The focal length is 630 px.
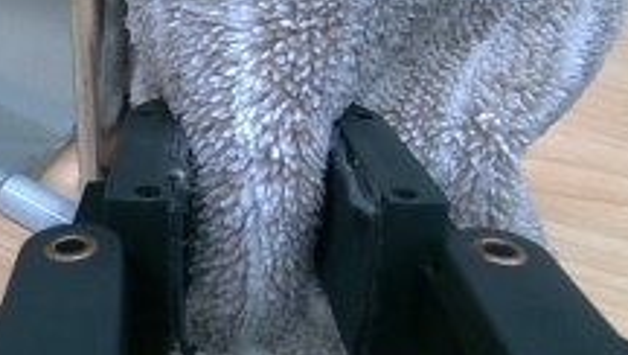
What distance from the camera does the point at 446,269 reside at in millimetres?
77

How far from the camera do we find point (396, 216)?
3.11 inches

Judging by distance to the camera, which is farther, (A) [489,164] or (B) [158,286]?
(A) [489,164]

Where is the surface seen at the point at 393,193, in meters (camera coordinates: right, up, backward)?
(0.009, -0.002, -0.081)

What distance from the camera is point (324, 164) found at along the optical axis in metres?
0.095

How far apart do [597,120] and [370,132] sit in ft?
0.599

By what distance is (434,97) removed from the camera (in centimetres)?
10.7

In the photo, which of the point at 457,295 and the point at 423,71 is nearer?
the point at 457,295

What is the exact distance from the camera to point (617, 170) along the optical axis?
0.767 feet

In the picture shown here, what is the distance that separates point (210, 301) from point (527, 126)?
0.059 m

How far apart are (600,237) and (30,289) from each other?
18.7 centimetres

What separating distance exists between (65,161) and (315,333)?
10.9 cm

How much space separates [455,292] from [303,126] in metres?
0.031

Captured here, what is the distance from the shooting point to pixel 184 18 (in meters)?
0.089

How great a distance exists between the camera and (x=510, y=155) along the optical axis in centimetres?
11.0

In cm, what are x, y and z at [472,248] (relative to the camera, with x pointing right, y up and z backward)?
(1.8, -0.8, -7.8)

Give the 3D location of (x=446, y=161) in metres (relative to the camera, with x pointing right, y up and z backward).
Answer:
(0.021, 0.003, -0.108)

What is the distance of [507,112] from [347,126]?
2.9 cm

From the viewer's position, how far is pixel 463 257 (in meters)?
0.076

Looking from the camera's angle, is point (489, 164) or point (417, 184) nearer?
point (417, 184)

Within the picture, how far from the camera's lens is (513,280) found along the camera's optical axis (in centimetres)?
7.3
